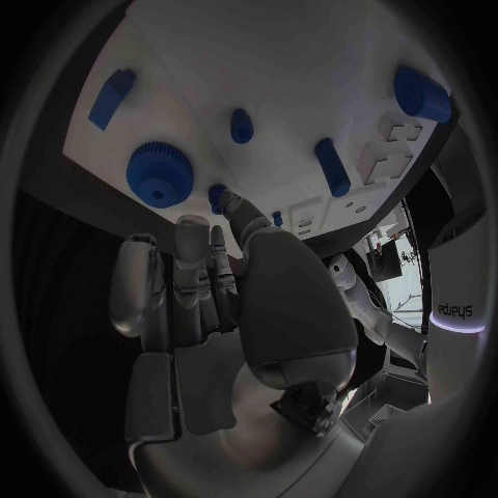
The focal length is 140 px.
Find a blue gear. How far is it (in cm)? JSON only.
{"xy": [158, 174], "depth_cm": 9.0}
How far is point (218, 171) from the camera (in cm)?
12.5
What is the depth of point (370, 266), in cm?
128.2
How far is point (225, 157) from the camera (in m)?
0.096
